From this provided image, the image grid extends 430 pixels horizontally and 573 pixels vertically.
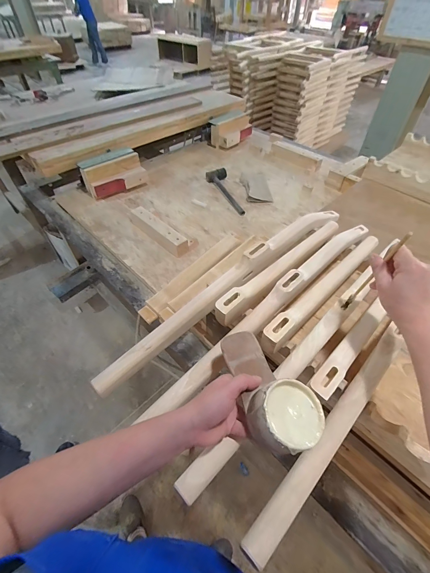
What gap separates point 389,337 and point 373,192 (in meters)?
0.717

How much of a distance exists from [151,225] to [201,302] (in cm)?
56.8

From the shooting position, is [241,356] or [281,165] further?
[281,165]

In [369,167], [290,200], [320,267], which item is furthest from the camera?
[290,200]

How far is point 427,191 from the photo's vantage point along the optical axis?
0.895m

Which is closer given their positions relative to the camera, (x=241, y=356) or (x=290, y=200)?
(x=241, y=356)

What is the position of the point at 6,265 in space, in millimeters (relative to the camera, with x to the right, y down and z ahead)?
(-1473, -147, 1927)

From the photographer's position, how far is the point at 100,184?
3.745 feet

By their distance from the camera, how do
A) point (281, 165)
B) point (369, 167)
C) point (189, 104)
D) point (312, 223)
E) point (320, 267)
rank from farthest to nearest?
point (189, 104) > point (281, 165) > point (369, 167) > point (312, 223) > point (320, 267)

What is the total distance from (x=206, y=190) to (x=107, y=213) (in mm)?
440

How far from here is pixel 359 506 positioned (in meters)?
0.528

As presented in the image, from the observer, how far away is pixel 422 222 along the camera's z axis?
0.844m

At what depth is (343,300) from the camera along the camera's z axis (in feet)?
1.627

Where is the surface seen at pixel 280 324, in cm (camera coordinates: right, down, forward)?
(11.2, 6.5, 46.4)

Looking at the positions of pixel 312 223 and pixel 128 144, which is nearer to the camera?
pixel 312 223

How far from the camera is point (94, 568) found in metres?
0.210

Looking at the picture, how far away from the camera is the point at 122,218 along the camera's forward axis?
1.077 metres

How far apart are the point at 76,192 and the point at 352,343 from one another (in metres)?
1.270

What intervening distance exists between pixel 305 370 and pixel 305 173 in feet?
3.878

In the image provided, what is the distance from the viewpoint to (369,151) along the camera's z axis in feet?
6.256

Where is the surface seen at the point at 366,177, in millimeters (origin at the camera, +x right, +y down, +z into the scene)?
(557, -401, 1005)

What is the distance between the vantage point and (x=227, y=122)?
1.421 meters

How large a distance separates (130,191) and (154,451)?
1.132 metres
